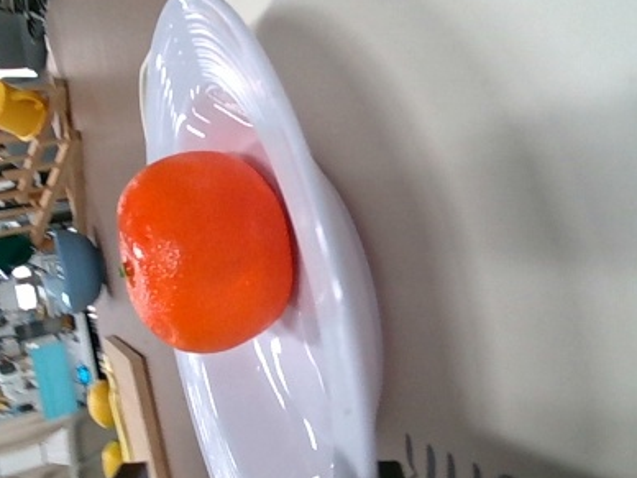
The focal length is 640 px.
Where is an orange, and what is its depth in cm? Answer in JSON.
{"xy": [207, 253], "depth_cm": 21.0}
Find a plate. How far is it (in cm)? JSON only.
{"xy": [266, 436], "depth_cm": 27.8}
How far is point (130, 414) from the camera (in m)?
0.821
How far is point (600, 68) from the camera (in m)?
0.109
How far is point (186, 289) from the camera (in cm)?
21.2
